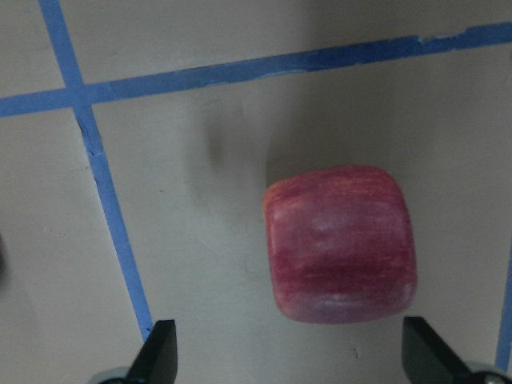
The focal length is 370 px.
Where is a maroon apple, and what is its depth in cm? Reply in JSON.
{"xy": [340, 243], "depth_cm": 16.2}
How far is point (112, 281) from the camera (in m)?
0.24
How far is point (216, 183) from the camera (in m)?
0.22
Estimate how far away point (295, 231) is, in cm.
16.4
